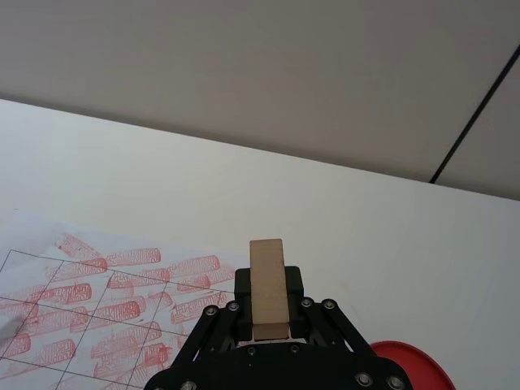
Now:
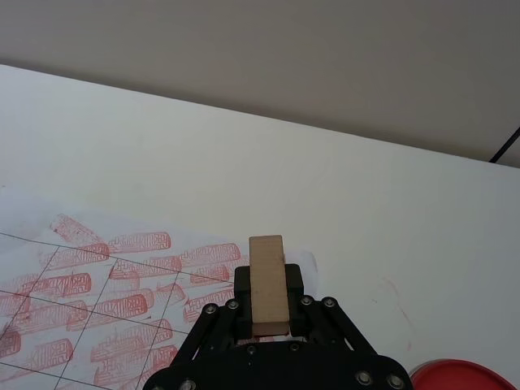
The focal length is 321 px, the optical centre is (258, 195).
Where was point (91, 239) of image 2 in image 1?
[91, 254]
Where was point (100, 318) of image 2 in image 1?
[99, 322]
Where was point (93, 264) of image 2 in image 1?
[93, 276]
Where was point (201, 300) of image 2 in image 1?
[186, 305]
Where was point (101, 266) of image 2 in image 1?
[100, 277]
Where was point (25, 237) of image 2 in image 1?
[33, 253]
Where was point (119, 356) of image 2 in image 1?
[115, 352]
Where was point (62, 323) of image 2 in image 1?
[66, 326]
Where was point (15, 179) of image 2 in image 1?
[25, 204]
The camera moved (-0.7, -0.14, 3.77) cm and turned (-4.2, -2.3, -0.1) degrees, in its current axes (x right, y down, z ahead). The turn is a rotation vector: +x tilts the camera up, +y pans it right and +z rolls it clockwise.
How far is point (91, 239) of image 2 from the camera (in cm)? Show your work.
Match in image 1: (91, 254)
Lens distortion: small
Without the rotation = (91, 254) rotated by (4.2, 2.3, 0.1) degrees = (109, 229)
Shift in x = 109 - 91 = 18 px
Pixels from centre = 109 - 258 = -149 px
Depth = (focal length * move right - pixels from centre * move ahead) / shift = (321 * (-0.7) - (-149) * 3.77) / 18 = (-224.7 - (-561.73)) / 18 = 337.03 / 18 = 18.7 cm
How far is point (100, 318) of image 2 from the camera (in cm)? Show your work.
Match in image 1: (99, 322)
Lens distortion: small
Without the rotation = (99, 322) rotated by (4.2, 2.3, 0.1) degrees = (118, 293)
Shift in y = 293 - 318 = -25 px
Pixels from centre = 293 - 195 = 98 px
Depth = (focal length * move down - pixels from centre * move ahead) / shift = (321 * (-0.14) - 98 * 3.77) / (-25) = (-44.94 - 369.46) / (-25) = -414.4 / (-25) = 16.6 cm
